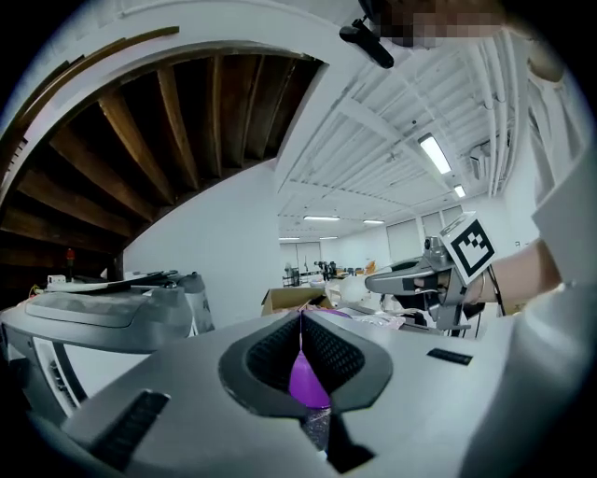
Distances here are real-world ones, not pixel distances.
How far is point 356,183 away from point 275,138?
199.1 cm

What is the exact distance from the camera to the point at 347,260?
5.08m

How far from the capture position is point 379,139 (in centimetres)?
156.3

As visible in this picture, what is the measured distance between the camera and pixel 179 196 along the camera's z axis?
1160 millimetres

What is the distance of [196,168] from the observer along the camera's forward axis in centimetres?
107.9

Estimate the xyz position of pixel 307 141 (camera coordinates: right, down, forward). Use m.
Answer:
(0.095, -1.087, 1.368)

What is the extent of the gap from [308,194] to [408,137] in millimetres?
1992

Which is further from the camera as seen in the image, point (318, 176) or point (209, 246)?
point (318, 176)

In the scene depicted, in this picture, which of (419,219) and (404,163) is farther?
(419,219)

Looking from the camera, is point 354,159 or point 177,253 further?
point 354,159

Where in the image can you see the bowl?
[305, 383]

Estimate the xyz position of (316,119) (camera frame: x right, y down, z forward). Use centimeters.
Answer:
(16.9, -113.3, 108.8)

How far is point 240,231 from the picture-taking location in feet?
5.02

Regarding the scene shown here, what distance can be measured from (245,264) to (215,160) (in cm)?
112.6

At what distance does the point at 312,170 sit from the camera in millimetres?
2303

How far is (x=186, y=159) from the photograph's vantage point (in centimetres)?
82.4

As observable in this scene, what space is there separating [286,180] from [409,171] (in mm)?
2431

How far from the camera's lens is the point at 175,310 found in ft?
0.97
